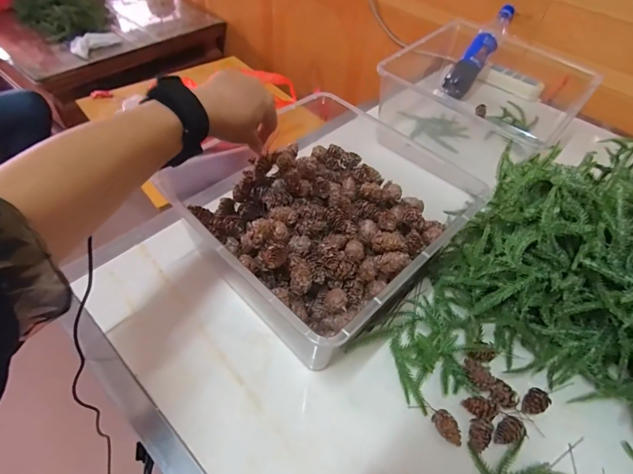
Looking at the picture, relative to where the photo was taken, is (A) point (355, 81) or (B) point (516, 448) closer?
(B) point (516, 448)

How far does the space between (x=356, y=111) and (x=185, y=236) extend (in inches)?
16.53

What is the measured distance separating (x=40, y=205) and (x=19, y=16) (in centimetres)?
181.7

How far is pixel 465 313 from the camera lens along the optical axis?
0.476 m

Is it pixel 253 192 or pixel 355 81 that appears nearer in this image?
pixel 253 192

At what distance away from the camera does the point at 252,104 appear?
379 millimetres

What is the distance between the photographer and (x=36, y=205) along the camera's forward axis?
23.4 cm

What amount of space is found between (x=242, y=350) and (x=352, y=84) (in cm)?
113.7

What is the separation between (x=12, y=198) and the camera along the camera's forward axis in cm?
22.0

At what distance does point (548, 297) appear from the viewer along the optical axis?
1.393 feet

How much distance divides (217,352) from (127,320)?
0.417 ft

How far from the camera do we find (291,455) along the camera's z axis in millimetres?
368

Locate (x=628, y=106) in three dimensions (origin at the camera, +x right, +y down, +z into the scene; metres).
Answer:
(0.655, -0.275, 0.757)

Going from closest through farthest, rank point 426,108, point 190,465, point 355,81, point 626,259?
point 190,465 < point 626,259 < point 426,108 < point 355,81

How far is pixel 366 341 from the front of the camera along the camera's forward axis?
0.452 m

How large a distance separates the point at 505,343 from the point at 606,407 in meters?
0.120

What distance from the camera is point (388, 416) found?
1.304ft

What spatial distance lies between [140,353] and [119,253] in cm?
16.2

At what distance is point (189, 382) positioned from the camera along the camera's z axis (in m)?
0.409

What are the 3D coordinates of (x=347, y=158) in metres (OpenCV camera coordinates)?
(0.046, -0.118, 0.539)

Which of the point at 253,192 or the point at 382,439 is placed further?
the point at 253,192

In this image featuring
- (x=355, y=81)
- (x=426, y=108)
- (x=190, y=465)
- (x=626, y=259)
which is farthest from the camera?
(x=355, y=81)

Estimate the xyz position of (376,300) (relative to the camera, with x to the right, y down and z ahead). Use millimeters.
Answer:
(54, 58, 327)
